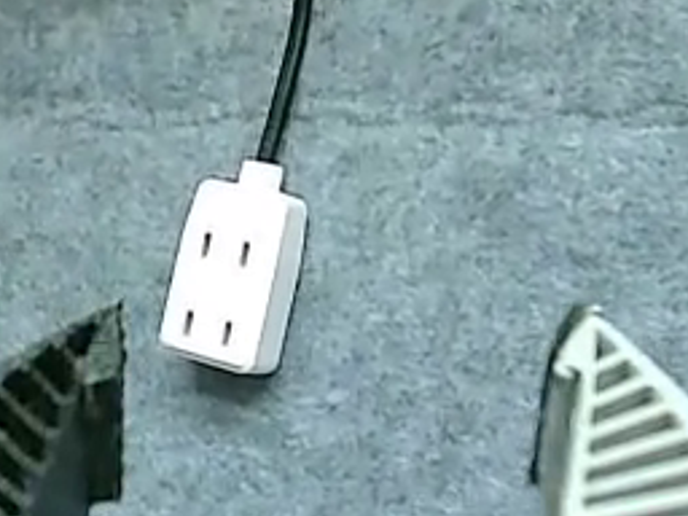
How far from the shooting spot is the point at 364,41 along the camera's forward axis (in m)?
0.33

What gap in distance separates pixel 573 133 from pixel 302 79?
0.07 meters

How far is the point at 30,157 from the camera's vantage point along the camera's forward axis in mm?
366

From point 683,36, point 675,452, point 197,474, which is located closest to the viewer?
point 675,452

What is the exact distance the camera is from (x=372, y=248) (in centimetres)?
32.8

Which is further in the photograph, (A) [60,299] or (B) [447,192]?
(A) [60,299]

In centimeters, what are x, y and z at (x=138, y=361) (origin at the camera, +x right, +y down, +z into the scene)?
(-6.0, 3.0, 35.3)

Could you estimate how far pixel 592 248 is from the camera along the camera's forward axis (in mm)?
309

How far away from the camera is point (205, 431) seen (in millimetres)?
345

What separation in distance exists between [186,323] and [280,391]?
0.03m

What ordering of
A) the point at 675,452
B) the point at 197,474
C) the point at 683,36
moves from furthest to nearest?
the point at 197,474 > the point at 683,36 > the point at 675,452

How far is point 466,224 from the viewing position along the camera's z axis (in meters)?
0.32

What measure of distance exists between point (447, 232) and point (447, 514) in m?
0.07

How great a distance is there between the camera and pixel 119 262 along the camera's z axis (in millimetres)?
355

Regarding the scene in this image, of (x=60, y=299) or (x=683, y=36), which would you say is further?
(x=60, y=299)

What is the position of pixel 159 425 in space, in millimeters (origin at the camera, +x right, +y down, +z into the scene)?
(-53, 49, 350)

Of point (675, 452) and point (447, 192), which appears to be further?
point (447, 192)

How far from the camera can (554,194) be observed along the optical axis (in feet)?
1.02

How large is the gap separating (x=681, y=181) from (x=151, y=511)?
0.556 feet

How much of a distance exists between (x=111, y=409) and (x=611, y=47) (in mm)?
215

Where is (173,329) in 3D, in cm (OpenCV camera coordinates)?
(-4.6, 1.9, 32.5)

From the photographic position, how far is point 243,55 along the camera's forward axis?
0.34 metres

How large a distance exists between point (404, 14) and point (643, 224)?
81 mm
